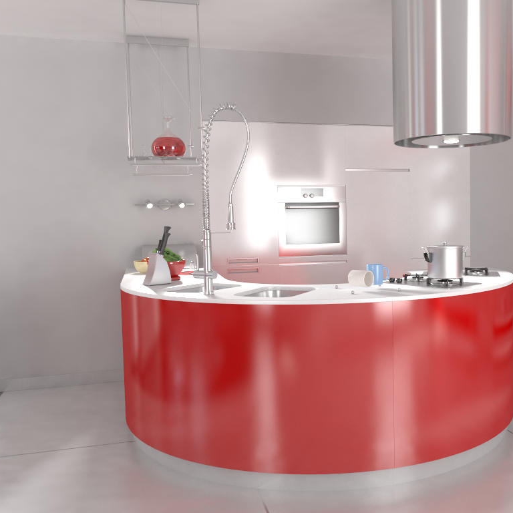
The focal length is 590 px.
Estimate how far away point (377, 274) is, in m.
2.953
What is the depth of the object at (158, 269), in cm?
336.1
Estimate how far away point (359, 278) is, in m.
2.849
